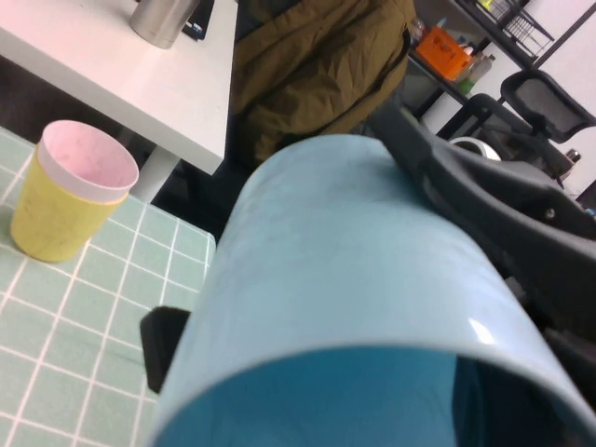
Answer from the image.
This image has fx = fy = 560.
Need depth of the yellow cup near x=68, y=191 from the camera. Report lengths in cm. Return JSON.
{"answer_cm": 41.9}

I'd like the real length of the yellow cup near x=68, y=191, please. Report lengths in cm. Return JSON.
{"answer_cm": 11.7}

